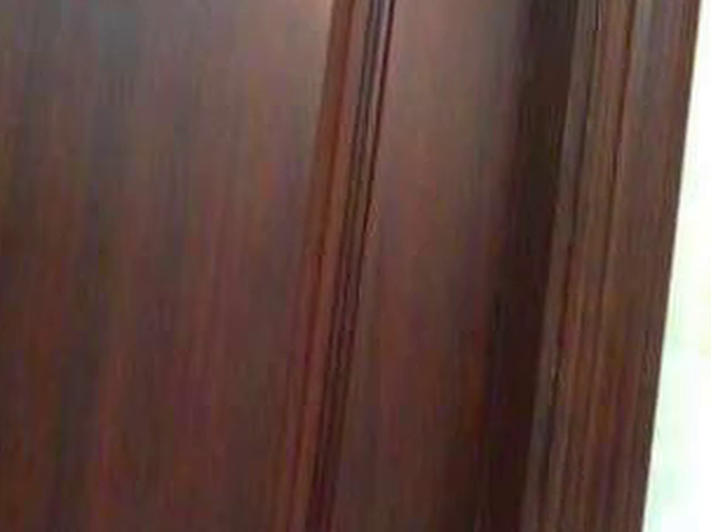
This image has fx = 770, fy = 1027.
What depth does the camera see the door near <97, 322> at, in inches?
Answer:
22.6 inches
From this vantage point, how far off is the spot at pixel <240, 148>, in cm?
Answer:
60.3 centimeters
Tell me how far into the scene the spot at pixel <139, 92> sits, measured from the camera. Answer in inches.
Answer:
23.4 inches
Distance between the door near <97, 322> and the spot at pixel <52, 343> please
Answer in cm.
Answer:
3.6 centimeters
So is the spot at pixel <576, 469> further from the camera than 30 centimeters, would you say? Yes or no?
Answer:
Yes
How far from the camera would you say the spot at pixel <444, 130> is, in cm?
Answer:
62.4 centimeters
